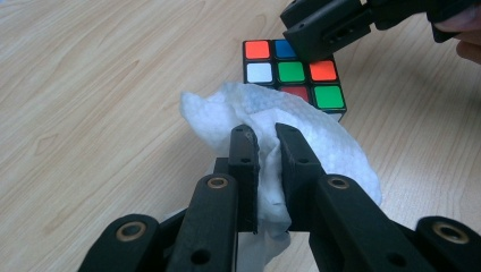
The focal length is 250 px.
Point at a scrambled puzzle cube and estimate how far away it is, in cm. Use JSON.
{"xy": [276, 70], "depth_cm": 14.5}
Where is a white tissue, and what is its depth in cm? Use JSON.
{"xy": [255, 105], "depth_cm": 11.1}
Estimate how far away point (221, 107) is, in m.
0.11
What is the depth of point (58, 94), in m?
0.21
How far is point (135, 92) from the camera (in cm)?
21.1
